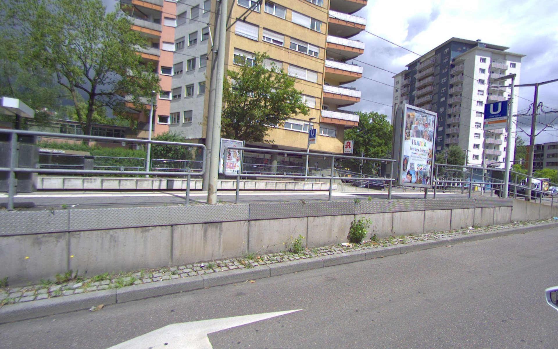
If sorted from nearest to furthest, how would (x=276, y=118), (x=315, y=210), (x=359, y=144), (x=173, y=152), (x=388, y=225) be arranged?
(x=315, y=210), (x=388, y=225), (x=173, y=152), (x=276, y=118), (x=359, y=144)

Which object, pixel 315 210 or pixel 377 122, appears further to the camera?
pixel 377 122

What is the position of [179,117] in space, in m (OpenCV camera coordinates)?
(-11.39, -6.35, 32.07)

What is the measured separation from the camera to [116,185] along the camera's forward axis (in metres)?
11.4

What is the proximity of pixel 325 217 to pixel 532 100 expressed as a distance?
28.1m

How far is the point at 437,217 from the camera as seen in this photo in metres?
7.52

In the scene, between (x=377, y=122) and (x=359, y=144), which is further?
(x=377, y=122)

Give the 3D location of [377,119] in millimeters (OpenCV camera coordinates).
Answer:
(14412, -8179, 42682)

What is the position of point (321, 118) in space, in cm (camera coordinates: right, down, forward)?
(459, -640, 3279)

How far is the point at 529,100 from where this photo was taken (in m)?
19.6

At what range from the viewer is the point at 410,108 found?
22.6ft

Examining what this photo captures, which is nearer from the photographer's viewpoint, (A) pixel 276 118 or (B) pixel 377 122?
(A) pixel 276 118

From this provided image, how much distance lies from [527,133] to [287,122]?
21428 mm

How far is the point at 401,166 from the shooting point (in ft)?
22.1

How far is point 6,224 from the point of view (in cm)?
319

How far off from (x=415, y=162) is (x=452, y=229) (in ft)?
7.06

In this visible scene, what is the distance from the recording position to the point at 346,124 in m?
35.1

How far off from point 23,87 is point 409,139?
1555 inches

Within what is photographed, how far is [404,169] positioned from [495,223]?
436 centimetres

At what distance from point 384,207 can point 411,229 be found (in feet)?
3.44

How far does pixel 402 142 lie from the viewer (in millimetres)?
6830

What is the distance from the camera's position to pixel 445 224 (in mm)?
7746

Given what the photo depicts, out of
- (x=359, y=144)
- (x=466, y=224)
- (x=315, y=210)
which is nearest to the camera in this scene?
(x=315, y=210)
